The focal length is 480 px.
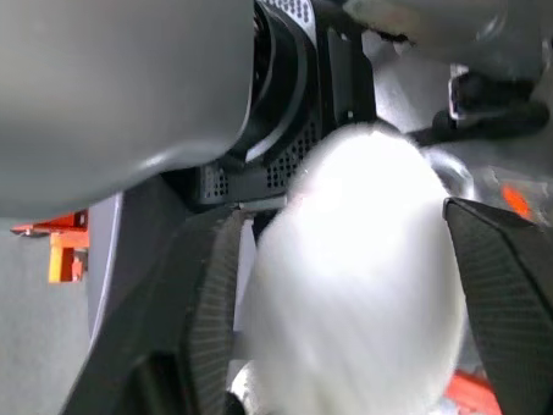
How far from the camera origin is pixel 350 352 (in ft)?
0.299

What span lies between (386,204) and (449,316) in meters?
0.026

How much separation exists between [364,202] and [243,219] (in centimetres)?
2.6

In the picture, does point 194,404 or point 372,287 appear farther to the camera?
point 372,287

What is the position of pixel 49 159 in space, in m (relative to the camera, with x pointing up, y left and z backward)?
(0.012, 0.057, -0.123)

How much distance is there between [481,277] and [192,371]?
0.168 ft

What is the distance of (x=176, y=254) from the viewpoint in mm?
78

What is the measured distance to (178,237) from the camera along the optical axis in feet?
0.277

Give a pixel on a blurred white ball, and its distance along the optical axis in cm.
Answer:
[352,289], 9.3 cm

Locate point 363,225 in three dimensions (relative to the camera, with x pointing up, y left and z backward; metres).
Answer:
(-0.004, -0.018, -0.100)

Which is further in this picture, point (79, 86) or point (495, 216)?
point (79, 86)

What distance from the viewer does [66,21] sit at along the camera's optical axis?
0.112 meters

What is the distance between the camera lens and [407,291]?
3.70 inches

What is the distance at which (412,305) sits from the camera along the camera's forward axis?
0.307 ft

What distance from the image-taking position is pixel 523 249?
0.240ft

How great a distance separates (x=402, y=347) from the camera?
9.3 cm
